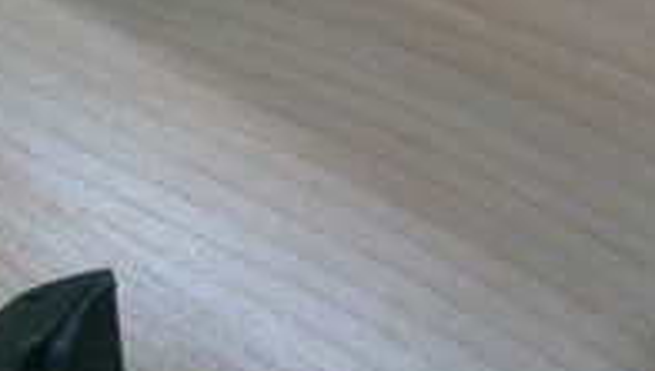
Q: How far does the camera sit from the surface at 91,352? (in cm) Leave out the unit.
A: 7.8
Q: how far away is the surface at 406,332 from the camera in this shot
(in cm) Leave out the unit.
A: 10.4
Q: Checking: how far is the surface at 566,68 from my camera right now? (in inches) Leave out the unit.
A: 5.1
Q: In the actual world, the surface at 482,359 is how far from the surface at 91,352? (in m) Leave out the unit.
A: 0.053
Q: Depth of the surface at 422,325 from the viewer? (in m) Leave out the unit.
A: 0.104
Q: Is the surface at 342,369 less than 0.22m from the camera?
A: Yes
